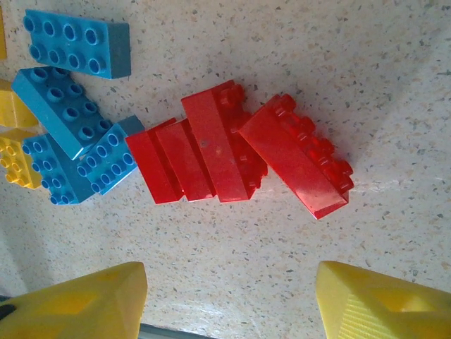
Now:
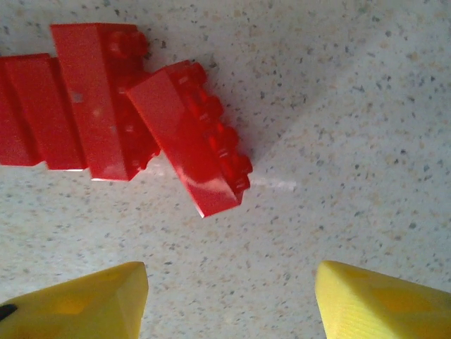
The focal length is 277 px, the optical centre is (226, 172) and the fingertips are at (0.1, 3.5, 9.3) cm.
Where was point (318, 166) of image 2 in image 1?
[420, 155]
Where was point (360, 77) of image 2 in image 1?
[443, 62]
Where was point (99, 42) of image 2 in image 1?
[214, 100]
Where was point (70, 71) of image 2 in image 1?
[197, 126]
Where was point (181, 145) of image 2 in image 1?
[287, 162]
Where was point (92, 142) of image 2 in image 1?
[218, 174]
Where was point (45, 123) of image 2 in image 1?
[183, 167]
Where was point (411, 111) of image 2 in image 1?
out of view
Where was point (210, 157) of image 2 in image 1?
[312, 167]
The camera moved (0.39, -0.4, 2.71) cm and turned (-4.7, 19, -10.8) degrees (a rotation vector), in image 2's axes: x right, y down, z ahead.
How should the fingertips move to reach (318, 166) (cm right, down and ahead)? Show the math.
In image 1: (420, 155)
Lens distortion: small, but the parallax is too slight for a reliable depth
Depth ≈ 13.9 cm
Right of the camera = (x - centre x) * depth / focal length = (318 - 226) * 13.9 / 277 = 4.6 cm
Down from the camera = (y - centre y) * depth / focal length = (166 - 172) * 13.9 / 277 = -0.3 cm
From the fingertips = (right, down, depth) - fingertips = (4.6, -0.3, 13.9) - (0.1, 3.5, 9.3) = (4.5, -3.8, 4.6) cm
Between the fingers? no
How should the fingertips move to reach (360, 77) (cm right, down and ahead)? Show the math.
In image 1: (443, 62)
Lens distortion: small, but the parallax is too slight for a reliable depth
Depth ≈ 11.8 cm
Right of the camera = (x - centre x) * depth / focal length = (360 - 226) * 11.8 / 277 = 5.7 cm
Down from the camera = (y - centre y) * depth / focal length = (77 - 172) * 11.8 / 277 = -4.0 cm
From the fingertips = (right, down, depth) - fingertips = (5.7, -4.0, 11.8) - (0.1, 3.5, 9.3) = (5.6, -7.5, 2.5) cm
Between the fingers? no
